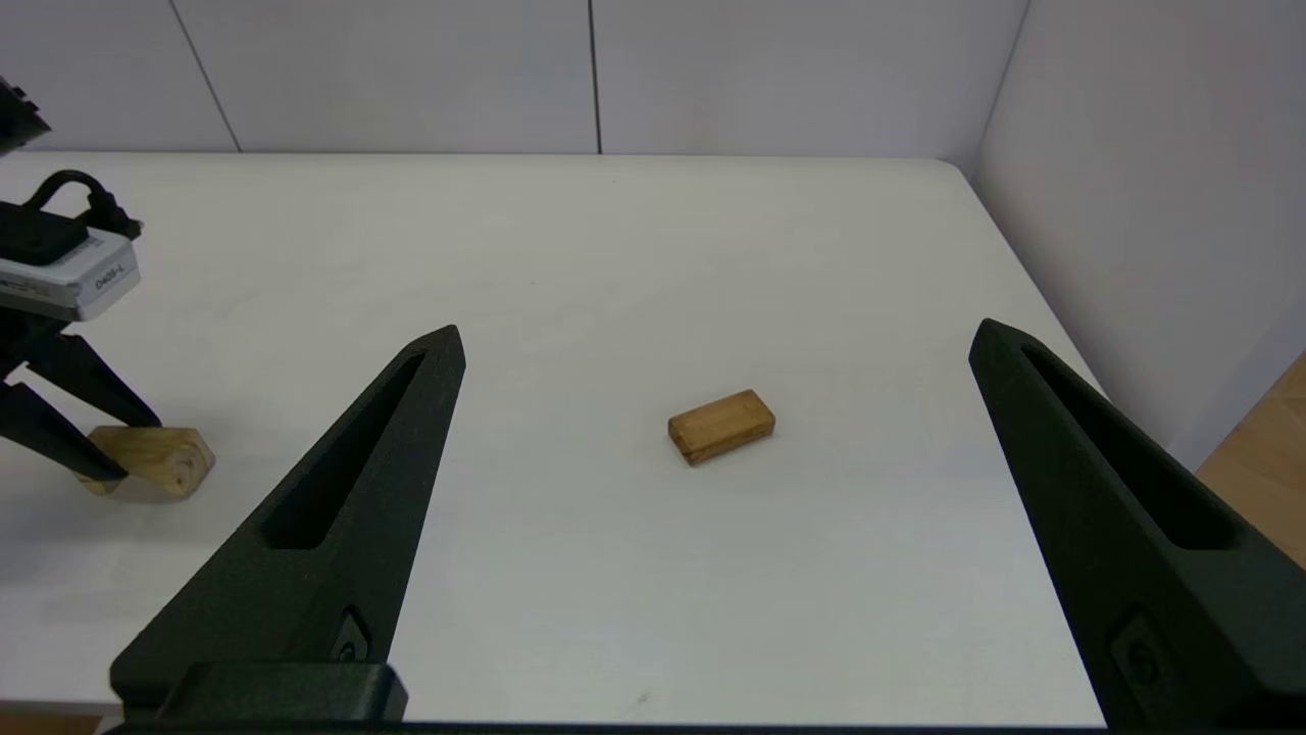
The maximum extent of the rectangular block at (721,427) is roughly 6.3 cm.
The real-world width of the rectangular block at (721,427) is close to 3.2 cm.
Seen from the camera, the arched block at (153,459) lies at a depth of 36.3 cm.
The rectangular block at (721,427) lies at roughly 40.0 cm from the camera.
The direct distance between the arched block at (153,459) and the white table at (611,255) works out to 35.9 cm.
